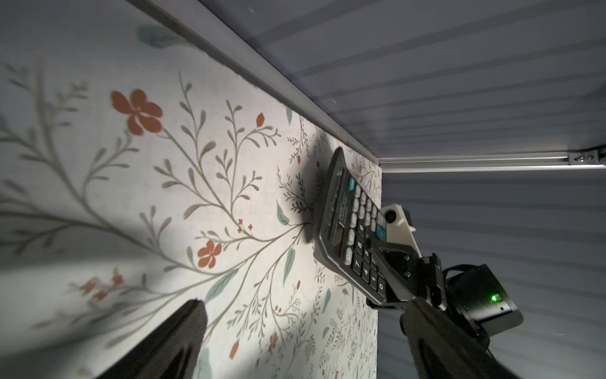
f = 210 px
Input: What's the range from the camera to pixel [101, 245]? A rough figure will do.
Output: Close to 82 mm.
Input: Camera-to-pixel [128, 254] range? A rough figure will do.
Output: 89 mm, roughly.
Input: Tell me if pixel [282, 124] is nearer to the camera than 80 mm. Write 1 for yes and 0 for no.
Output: 0
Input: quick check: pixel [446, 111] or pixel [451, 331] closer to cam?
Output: Should be pixel [451, 331].
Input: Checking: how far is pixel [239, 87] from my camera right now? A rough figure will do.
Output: 140 mm from the camera.
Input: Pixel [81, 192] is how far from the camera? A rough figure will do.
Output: The camera is 76 mm from pixel [81, 192].
